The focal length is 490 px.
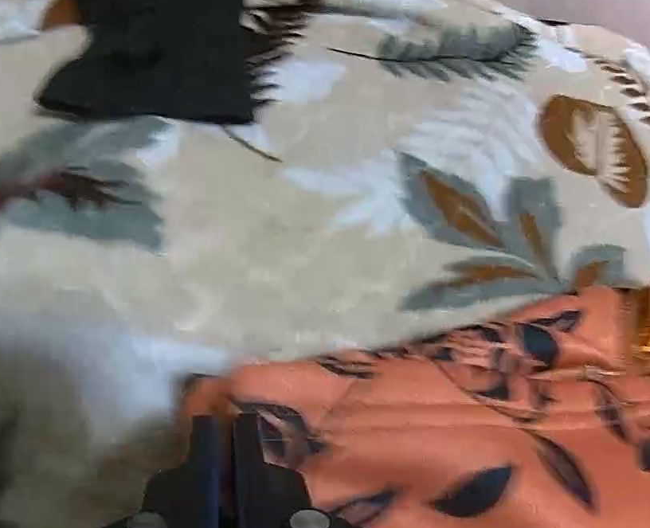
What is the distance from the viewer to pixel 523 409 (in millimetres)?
147

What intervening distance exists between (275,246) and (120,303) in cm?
7.3

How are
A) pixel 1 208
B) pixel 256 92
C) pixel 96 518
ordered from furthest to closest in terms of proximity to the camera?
pixel 256 92
pixel 1 208
pixel 96 518

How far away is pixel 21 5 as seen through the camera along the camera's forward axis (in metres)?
0.250

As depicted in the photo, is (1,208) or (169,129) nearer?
(1,208)

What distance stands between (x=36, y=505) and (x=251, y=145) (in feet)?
0.627

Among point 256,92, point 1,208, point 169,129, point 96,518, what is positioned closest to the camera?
point 96,518

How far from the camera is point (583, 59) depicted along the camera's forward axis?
1.390ft

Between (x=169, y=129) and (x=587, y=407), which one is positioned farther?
(x=169, y=129)

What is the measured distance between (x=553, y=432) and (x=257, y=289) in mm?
121

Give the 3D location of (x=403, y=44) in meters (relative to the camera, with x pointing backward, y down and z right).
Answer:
(-0.349, -0.168, 0.067)

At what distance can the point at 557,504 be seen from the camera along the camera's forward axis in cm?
12.2

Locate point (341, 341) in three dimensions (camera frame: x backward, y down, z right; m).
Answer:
(-0.183, 0.029, 0.006)

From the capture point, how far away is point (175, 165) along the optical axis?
0.212m

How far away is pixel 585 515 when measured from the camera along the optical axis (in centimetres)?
12.3

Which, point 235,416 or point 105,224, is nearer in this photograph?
point 235,416

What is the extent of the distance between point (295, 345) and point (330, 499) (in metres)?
0.070

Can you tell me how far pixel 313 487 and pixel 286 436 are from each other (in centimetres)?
1.5

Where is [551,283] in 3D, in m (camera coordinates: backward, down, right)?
(-0.233, 0.008, 0.118)

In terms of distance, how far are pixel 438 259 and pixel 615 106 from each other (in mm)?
332

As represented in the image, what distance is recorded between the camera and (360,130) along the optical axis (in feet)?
0.885

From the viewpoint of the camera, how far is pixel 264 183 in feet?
0.740

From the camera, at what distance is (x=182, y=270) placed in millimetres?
177
